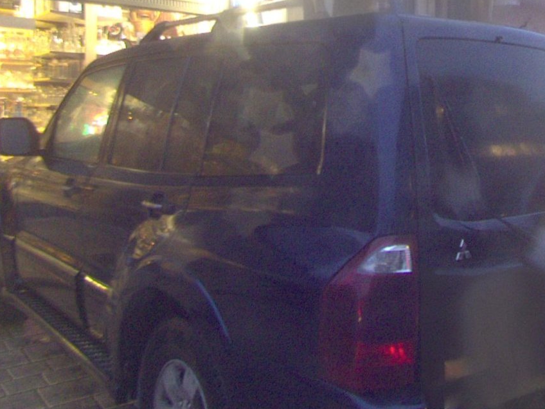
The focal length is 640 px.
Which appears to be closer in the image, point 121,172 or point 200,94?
point 200,94

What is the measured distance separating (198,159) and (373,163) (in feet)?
2.38

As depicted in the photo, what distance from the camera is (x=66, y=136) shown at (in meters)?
4.03

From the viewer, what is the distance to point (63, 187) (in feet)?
12.7

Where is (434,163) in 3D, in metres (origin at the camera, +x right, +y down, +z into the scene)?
(0.69, -0.17, 2.68)

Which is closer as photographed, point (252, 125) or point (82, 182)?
point (252, 125)

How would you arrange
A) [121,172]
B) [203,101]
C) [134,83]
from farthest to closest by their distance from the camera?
[121,172], [134,83], [203,101]

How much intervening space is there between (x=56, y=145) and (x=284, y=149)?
227 cm

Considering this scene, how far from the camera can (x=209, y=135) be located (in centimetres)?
245

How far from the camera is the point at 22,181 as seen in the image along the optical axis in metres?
4.18

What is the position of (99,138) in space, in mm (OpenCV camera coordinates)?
(-1026, -402, 4112)

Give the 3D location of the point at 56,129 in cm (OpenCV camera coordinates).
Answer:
(-124, -44, 400)

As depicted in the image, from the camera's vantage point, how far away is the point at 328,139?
1900 mm

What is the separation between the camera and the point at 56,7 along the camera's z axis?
7.83 metres

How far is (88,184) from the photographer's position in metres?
3.93

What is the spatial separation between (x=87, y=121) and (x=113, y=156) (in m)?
0.31

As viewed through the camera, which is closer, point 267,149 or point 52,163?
point 267,149

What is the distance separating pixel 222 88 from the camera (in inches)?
94.3

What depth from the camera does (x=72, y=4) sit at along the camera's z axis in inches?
306

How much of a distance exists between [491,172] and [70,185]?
2.44 m

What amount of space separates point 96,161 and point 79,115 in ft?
0.93

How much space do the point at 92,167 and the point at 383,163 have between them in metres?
2.02

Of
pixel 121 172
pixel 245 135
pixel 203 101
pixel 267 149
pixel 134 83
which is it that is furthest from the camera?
pixel 121 172
